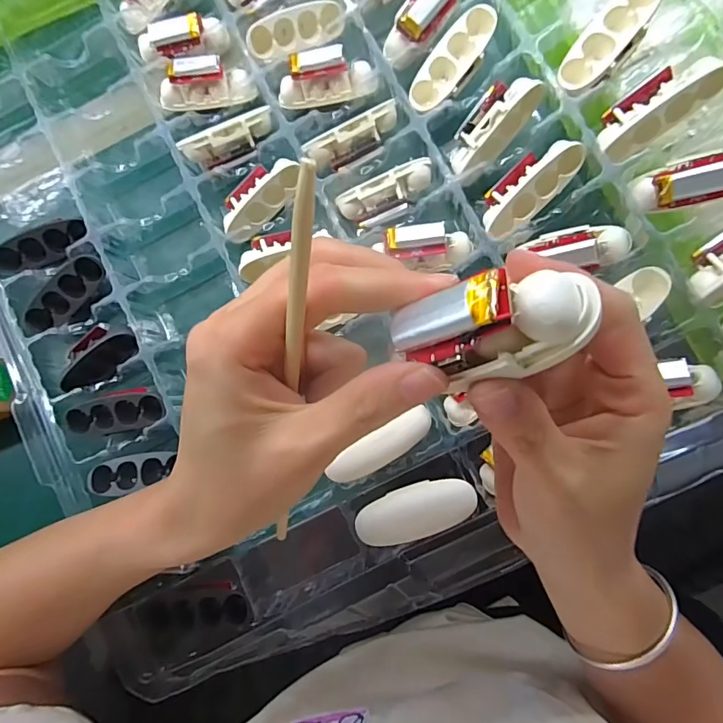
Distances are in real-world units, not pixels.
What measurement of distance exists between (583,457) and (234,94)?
31.5 centimetres

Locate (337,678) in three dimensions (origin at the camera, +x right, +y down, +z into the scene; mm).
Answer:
(-14, 191, 281)

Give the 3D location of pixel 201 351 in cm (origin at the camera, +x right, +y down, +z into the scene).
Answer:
(-4.7, -0.3, 13.8)

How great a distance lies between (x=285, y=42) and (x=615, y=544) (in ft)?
1.149

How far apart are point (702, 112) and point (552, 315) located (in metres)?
0.283

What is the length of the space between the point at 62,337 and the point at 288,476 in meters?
0.247

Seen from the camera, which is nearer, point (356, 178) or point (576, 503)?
point (576, 503)

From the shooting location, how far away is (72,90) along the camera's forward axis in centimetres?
34.8

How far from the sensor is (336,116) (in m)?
0.303

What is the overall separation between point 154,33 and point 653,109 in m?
0.311

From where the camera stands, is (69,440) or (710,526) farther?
(710,526)

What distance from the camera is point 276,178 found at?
0.298m

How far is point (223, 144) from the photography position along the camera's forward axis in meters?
0.311

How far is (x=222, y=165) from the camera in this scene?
1.026ft

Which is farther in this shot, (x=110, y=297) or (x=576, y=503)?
(x=110, y=297)

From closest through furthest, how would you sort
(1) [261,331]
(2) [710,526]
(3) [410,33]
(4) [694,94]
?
(1) [261,331]
(4) [694,94]
(3) [410,33]
(2) [710,526]

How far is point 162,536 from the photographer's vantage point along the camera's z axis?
166mm

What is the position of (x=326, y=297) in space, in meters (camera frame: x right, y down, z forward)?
(-0.010, -0.018, 0.133)

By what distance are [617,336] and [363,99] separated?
0.239m

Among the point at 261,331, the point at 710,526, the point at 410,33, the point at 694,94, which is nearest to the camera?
the point at 261,331

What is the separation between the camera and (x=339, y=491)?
0.271m

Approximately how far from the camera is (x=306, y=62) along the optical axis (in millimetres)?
293

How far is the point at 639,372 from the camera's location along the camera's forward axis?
0.473 ft
